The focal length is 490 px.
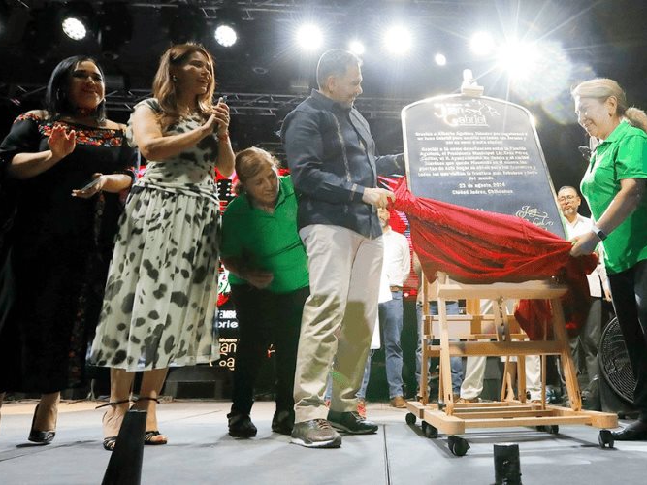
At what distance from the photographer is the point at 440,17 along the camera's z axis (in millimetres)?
5819

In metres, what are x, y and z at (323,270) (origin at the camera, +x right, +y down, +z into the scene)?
(0.00, 0.12, 2.16)

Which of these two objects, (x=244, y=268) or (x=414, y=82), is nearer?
(x=244, y=268)

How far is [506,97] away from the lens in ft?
22.6

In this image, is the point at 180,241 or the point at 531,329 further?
the point at 531,329

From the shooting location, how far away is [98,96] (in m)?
2.31

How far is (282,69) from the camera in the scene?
6933 millimetres

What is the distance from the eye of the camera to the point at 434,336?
8.68 feet

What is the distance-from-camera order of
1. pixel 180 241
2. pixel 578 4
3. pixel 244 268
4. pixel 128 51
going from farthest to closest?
pixel 128 51, pixel 578 4, pixel 244 268, pixel 180 241

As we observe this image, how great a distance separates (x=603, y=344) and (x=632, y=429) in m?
1.49

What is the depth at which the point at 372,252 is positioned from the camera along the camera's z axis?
94.0 inches

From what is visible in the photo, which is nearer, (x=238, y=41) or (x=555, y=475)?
(x=555, y=475)

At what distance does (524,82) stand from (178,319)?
6.18m

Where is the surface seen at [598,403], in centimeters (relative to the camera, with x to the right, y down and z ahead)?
(201, 118, 349)

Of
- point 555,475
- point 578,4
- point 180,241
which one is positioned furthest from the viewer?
point 578,4

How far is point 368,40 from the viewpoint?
606cm

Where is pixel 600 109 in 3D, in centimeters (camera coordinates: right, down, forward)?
(135, -65, 233)

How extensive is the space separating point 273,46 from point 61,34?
2486 millimetres

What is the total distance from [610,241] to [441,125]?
1083mm

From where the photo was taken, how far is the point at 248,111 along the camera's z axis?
7.13m

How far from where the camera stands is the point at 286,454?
1863 mm

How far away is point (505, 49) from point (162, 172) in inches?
216

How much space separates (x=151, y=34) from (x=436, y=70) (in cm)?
390
